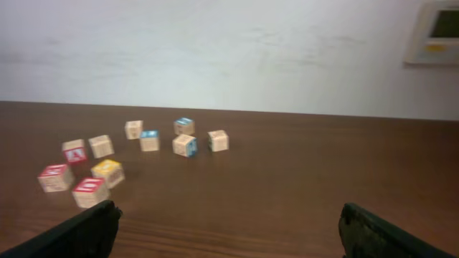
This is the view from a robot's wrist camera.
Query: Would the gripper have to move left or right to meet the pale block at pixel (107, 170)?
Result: The pale block at pixel (107, 170)? left.
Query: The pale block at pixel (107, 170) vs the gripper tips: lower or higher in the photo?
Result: The pale block at pixel (107, 170) is higher in the photo.
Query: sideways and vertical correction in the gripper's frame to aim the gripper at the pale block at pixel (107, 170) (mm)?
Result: Shift 185 millimetres left and 136 millimetres down.
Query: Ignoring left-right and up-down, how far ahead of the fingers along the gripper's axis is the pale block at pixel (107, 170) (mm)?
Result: Roughly 224 millimetres ahead of the tips.
